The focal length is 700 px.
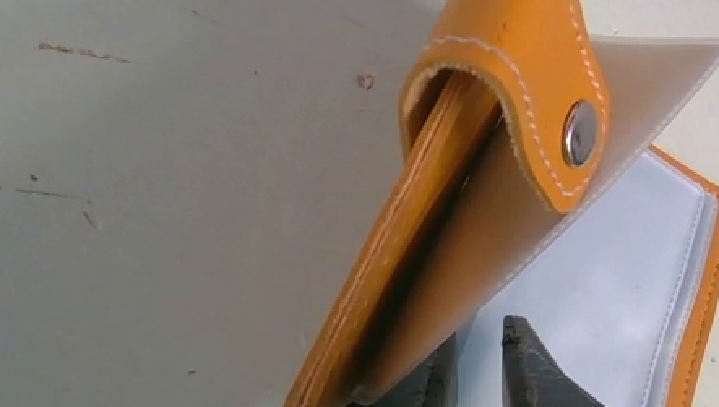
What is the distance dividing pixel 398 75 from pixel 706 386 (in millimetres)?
123

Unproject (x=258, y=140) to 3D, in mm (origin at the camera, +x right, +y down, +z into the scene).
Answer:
(-21, -13, 156)

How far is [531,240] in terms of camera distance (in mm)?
94

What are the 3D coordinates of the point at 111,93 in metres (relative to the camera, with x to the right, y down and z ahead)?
(-0.048, -0.021, 0.149)

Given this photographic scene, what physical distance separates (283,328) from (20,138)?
6.0 cm

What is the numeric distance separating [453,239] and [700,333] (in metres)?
0.124

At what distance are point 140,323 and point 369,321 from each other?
2.54 inches

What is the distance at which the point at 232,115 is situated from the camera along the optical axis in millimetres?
156

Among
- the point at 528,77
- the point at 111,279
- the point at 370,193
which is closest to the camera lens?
the point at 528,77

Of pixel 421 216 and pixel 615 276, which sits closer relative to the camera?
pixel 421 216

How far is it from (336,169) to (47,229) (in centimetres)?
5.7

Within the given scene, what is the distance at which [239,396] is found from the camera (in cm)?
14.4

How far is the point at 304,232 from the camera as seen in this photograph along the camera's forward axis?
0.510ft

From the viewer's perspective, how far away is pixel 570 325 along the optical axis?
0.169 m

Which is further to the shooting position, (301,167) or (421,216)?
(301,167)

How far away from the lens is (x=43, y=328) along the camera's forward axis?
13.7 centimetres

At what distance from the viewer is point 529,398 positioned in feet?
0.304

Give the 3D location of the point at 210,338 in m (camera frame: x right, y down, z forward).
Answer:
(-0.029, 0.027, 0.145)

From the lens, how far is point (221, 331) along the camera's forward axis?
0.479 feet

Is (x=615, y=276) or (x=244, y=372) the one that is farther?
(x=615, y=276)

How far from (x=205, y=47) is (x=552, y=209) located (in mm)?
93

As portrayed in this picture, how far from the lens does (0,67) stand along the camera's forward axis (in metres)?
0.144

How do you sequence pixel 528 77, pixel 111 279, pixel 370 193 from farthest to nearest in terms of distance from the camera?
pixel 370 193 > pixel 111 279 > pixel 528 77
